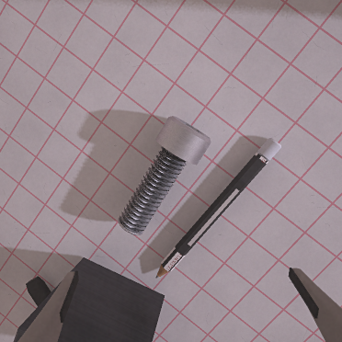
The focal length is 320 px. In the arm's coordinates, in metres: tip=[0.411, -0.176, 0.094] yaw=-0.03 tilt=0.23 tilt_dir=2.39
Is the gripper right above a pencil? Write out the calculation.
Pencil: at (220, 205)
Going straight down, the gripper lands at: (196, 207)
Gap right in the picture ~ 0.016 m
Gap up in the picture ~ 0.005 m
Picture right, in the arm's axes = (cos(yaw), sin(yaw)) = (cos(-0.03), sin(-0.03)) = (1.000, -0.030)
Picture up, in the arm's axes = (-sin(yaw), cos(yaw)) = (0.030, 1.000)
Move = gap right * picture right + gap up * picture up = 0.016 * (1.000, -0.030) + 0.005 * (0.030, 1.000) = (0.016, 0.005) m
Target = tip + move = (0.411, -0.176) + (0.016, 0.005) = (0.427, -0.171) m
Length of the move = sqrt(0.016**2 + 0.005**2) = 0.017 m
Lined up (within 0.02 m)? 0.017 < 0.02, so yes
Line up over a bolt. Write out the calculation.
Bolt: at (163, 172)
Going straight down, the gripper lands at: (196, 207)
Gap right in the picture ~ -0.019 m
Gap up in the picture ~ 0.029 m
Picture right, in the arm's axes = (cos(yaw), sin(yaw)) = (cos(-0.03), sin(-0.03)) = (1.000, -0.030)
Picture up, in the arm's axes = (-sin(yaw), cos(yaw)) = (0.030, 1.000)
Move = gap right * picture right + gap up * picture up = -0.019 * (1.000, -0.030) + 0.029 * (0.030, 1.000) = (-0.018, 0.030) m
Target = tip + move = (0.411, -0.176) + (-0.018, 0.030) = (0.393, -0.146) m
Length of the move = sqrt((-0.018)**2 + 0.030**2) = 0.035 m
Lined up to begin with (within 0.02 m)? 0.035 >= 0.02, so no
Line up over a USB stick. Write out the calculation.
USB stick: at (38, 289)
Going straight down, the gripper lands at: (196, 207)
Gap right in the picture ~ -0.120 m
Gap up in the picture ~ -0.067 m
Picture right, in the arm's axes = (cos(yaw), sin(yaw)) = (cos(-0.03), sin(-0.03)) = (1.000, -0.030)
Picture up, in the arm's axes = (-sin(yaw), cos(yaw)) = (0.030, 1.000)
Move = gap right * picture right + gap up * picture up = -0.120 * (1.000, -0.030) + (-0.067) * (0.030, 1.000) = (-0.122, -0.063) m
Target = tip + move = (0.411, -0.176) + (-0.122, -0.063) = (0.289, -0.239) m
Length of the move = sqrt((-0.122)**2 + (-0.063)**2) = 0.137 m
Lined up to begin with (within 0.02 m)? 0.137 >= 0.02, so no
